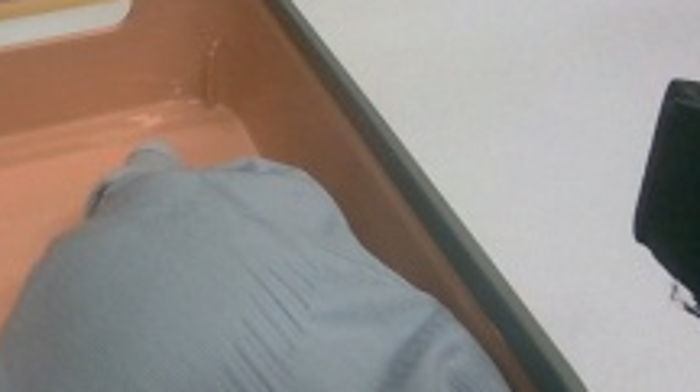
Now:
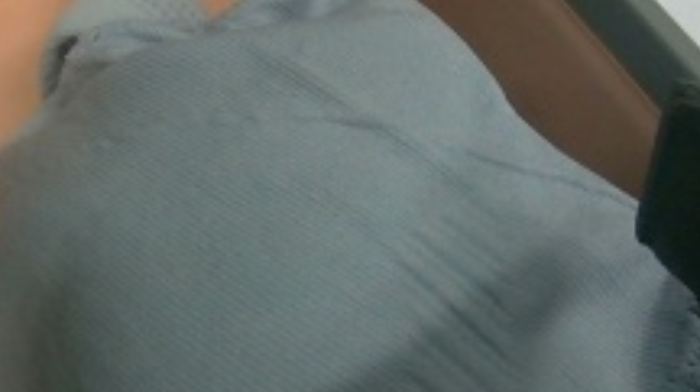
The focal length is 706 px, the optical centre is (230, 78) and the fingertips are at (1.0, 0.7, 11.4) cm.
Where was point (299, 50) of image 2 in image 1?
[231, 179]
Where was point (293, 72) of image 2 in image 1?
[223, 188]
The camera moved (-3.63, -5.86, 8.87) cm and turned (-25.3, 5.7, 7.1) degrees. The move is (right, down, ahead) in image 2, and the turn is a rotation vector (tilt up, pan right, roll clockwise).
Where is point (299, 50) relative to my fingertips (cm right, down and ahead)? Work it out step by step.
Same point in image 1: (231, 179)
Lens distortion: small
With the camera's turn undone = (231, 179) rotated by (25.3, -5.7, -7.1) degrees = (151, -136)
Disparity in y = -136 - 50 = -186 px
Pixels from centre = -136 - 78 = -214 px
Depth = (focal length * move down - pixels from centre * move ahead) / disparity = (706 * (-5.86) - (-214) * 8.87) / (-186) = (-4137.16 - (-1898.18)) / (-186) = -2238.98 / (-186) = 12.0 cm
Right of the camera = (x - centre x) * depth / focal length = (299 - 230) * 12.0 / 706 = 1.2 cm
Down from the camera = (y - centre y) * depth / focal length = (50 - 78) * 12.0 / 706 = -0.5 cm
From the fingertips = (right, down, depth) - fingertips = (1.2, -0.5, 12.0) - (1.0, 0.7, 11.4) = (0.2, -1.2, 0.6) cm
Between the fingers? maybe
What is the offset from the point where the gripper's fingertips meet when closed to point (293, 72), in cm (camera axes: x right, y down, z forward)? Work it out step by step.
Same point in image 1: (223, 188)
Lens distortion: small
With the camera's turn undone = (223, 188) rotated by (25.3, -5.7, -7.1) degrees = (144, -125)
Disparity in y = -125 - 72 = -197 px
Pixels from centre = -125 - 78 = -203 px
Depth = (focal length * move down - pixels from centre * move ahead) / disparity = (706 * (-5.86) - (-203) * 8.87) / (-197) = (-4137.16 - (-1800.61)) / (-197) = -2336.55 / (-197) = 11.9 cm
Right of the camera = (x - centre x) * depth / focal length = (293 - 230) * 11.9 / 706 = 1.1 cm
Down from the camera = (y - centre y) * depth / focal length = (72 - 78) * 11.9 / 706 = -0.1 cm
From the fingertips = (right, down, depth) - fingertips = (1.1, -0.1, 11.9) - (1.0, 0.7, 11.4) = (0.1, -0.8, 0.5) cm
Between the fingers? maybe
